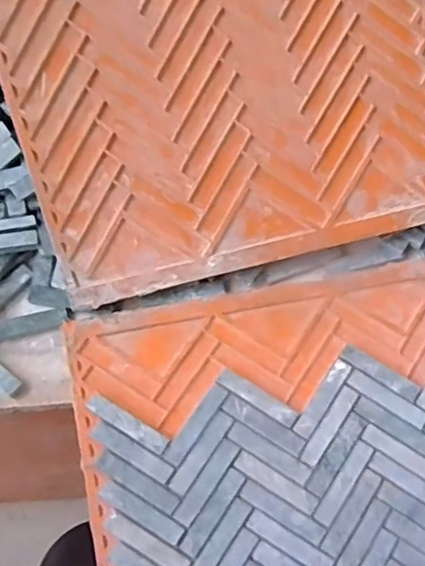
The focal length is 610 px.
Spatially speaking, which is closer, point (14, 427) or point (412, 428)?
point (412, 428)

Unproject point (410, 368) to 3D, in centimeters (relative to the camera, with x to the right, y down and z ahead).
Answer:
(14.5, 6.2, 42.6)

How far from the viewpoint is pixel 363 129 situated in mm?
447

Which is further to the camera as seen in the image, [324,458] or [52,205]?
[52,205]

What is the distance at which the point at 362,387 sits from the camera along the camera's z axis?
0.42 m

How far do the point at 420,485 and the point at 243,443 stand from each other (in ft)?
0.41

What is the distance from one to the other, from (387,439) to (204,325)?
155 mm

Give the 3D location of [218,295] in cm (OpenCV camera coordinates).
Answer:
(0.5, 1.1, 46.0)

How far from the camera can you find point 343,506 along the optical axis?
0.39m

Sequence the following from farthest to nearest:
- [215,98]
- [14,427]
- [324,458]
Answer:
[14,427]
[215,98]
[324,458]

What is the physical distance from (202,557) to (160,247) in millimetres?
217

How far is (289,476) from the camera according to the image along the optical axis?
1.301 feet

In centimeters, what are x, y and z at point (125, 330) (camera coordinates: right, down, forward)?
(-6.2, 3.6, 45.0)

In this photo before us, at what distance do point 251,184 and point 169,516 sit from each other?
0.24 meters

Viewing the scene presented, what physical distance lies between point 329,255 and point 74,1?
23.7 cm

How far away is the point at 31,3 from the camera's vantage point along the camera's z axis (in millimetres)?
430

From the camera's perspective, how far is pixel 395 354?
0.43 metres

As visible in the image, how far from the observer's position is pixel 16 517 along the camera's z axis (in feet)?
2.62

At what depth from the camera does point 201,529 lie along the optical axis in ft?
1.27

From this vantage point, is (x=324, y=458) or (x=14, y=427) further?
(x=14, y=427)

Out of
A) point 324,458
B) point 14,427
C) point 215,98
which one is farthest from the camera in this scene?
point 14,427

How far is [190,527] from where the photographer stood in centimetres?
38.8

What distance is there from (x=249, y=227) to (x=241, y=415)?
136mm
